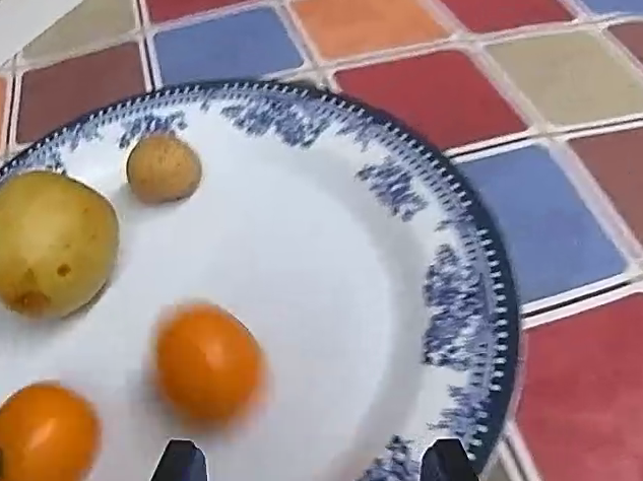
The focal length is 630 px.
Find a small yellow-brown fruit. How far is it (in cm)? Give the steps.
Position in the image: (165, 169)
Opposite edges: (126, 167), (200, 167)
Apparent span = 200 - 126 = 74 px
True span ≈ 2.8 cm
Depth = focal length · true span / apparent span = 630 · 2.8 / 74 = 23.8 cm
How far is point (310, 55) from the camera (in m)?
0.286
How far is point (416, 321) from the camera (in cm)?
19.0
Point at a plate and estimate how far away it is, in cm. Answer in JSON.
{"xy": [323, 224], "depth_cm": 21.8}
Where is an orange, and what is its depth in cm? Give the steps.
Position in the image: (210, 361)
Opposite edges: (163, 321), (247, 405)
Apparent span = √((247 - 163)² + (405 - 321)²) = 119 px
True span ≈ 3.3 cm
Depth = focal length · true span / apparent span = 630 · 3.3 / 119 = 17.5 cm
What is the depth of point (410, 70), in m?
0.273
